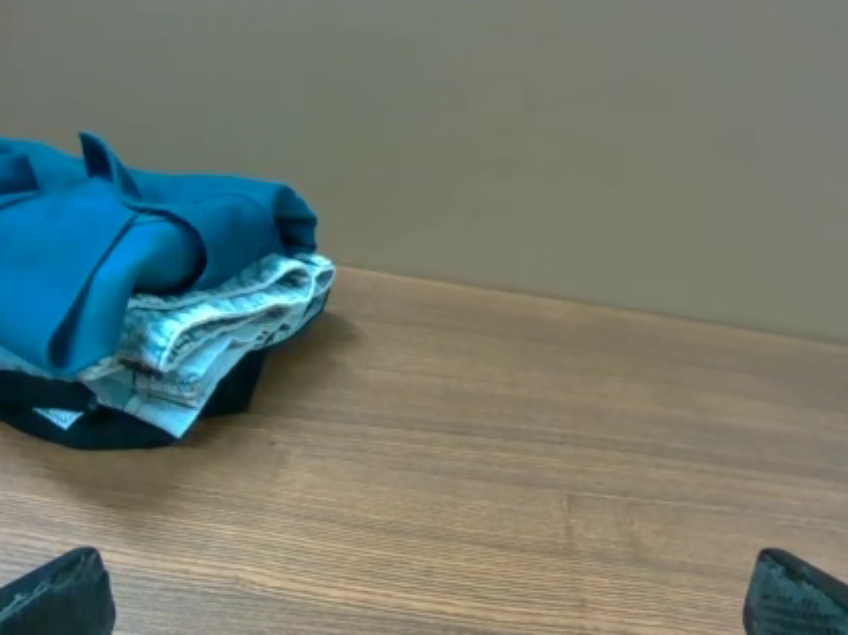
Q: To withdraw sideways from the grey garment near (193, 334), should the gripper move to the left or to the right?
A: right
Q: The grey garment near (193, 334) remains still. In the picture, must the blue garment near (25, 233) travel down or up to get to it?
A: down
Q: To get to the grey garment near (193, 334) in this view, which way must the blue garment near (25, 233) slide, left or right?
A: right
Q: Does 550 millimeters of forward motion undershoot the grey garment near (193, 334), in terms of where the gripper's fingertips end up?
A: no
